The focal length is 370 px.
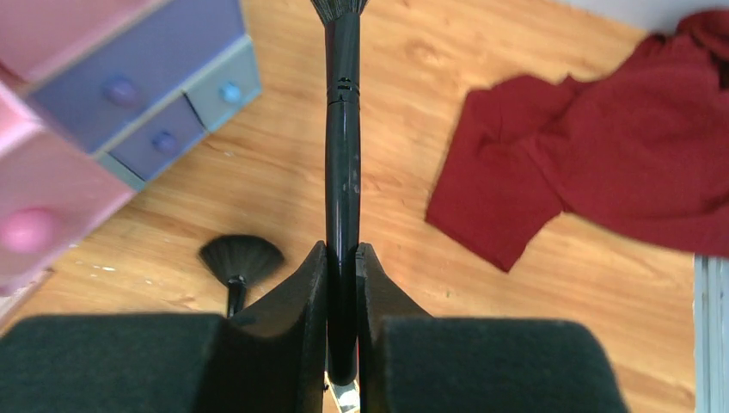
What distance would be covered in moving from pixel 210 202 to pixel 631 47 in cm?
56.4

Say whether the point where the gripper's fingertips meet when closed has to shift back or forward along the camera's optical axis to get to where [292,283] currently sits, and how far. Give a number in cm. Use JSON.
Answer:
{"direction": "back", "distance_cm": 5.0}

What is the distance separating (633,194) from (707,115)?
0.128 metres

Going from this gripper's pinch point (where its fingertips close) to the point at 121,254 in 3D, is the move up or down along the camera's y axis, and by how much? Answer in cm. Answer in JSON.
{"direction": "down", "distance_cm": 2.6}

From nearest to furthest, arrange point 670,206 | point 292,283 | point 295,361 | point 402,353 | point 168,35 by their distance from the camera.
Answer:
point 402,353, point 295,361, point 292,283, point 168,35, point 670,206

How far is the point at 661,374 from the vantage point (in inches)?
14.54

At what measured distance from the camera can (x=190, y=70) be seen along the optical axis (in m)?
0.299

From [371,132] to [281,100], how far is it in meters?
0.105

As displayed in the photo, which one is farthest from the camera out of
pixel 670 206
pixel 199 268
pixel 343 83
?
pixel 670 206

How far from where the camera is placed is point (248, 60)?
1.132 ft

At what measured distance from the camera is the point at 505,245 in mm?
379

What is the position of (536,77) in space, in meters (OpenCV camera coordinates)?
(0.207, -0.150, 0.433)

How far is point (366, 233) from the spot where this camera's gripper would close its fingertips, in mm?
224

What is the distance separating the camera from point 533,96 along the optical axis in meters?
0.427

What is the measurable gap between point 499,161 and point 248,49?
0.886 ft

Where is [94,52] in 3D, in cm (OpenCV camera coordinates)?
(-16.3, -9.3, 22.3)

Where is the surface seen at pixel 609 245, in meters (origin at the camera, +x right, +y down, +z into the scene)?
(0.273, 0.045, 0.403)

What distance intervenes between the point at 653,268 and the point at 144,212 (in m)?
0.534

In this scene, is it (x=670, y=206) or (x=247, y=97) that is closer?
(x=247, y=97)

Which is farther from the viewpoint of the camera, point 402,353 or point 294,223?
point 294,223

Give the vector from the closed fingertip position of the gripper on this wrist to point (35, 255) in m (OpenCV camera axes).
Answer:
(-0.144, 0.004, 0.020)

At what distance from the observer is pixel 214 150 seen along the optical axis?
1.238 feet

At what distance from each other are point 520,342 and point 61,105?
29.7 cm

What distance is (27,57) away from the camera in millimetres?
198

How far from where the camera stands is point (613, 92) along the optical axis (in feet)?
1.333

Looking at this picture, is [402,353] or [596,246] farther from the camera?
[596,246]

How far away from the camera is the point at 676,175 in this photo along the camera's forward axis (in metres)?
0.432
